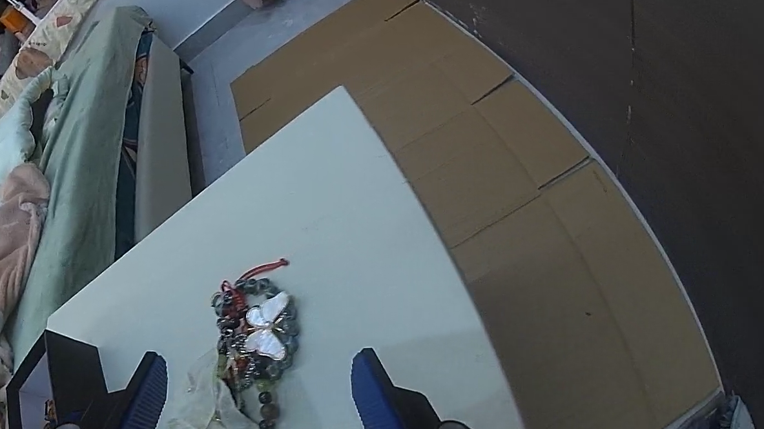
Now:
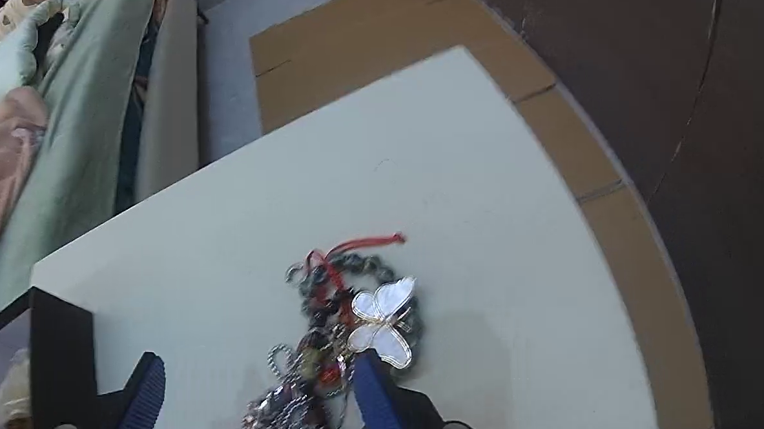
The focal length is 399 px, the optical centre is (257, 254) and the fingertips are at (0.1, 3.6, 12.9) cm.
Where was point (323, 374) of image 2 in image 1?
[231, 372]
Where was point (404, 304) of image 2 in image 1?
[280, 313]
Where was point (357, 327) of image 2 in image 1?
[250, 334]
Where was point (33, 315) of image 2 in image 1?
[49, 354]
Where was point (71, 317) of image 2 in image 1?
[80, 353]
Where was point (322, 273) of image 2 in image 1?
[230, 296]
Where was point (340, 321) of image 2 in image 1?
[242, 331]
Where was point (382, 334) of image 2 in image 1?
[266, 337]
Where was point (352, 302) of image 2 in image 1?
[247, 316]
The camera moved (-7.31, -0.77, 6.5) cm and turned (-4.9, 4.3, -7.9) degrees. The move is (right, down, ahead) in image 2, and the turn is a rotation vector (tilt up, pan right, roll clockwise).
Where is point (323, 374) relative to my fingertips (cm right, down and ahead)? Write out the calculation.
Match in image 1: (231, 372)
Lens distortion: small
Without the rotation = (231, 372) rotated by (4.9, -4.3, 7.9) degrees = (188, 330)
Parallax in x = 188 - 323 = -135 px
Pixels from centre = 188 - 257 = -69 px
Depth = (focal length * move right - pixels from centre * move ahead) / parallax = (399 * (-7.31) - (-69) * 6.5) / (-135) = (-2916.69 - (-448.5)) / (-135) = -2468.19 / (-135) = 18.3 cm
Right of the camera ~ 3.2 cm
Down from the camera ~ 5.7 cm
Offset = (right, down, depth) - fingertips = (3.2, 5.7, 18.3) - (0.1, 3.6, 12.9) = (3.1, 2.1, 5.4) cm
Between the fingers? no
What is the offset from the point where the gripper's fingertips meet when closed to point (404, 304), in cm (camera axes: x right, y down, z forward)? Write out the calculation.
Match in image 1: (280, 313)
Lens distortion: small
Without the rotation = (280, 313) rotated by (4.9, -4.3, 7.9) degrees = (244, 279)
Parallax in x = 244 - 404 = -160 px
Pixels from centre = 244 - 257 = -13 px
Depth = (focal length * move right - pixels from centre * move ahead) / parallax = (399 * (-7.31) - (-13) * 6.5) / (-160) = (-2916.69 - (-84.5)) / (-160) = -2832.19 / (-160) = 17.7 cm
Right of the camera ~ 7.0 cm
Down from the camera ~ 2.4 cm
Offset = (right, down, depth) - fingertips = (7.0, 2.4, 17.7) - (0.1, 3.6, 12.9) = (6.9, -1.2, 4.8) cm
Between the fingers? no
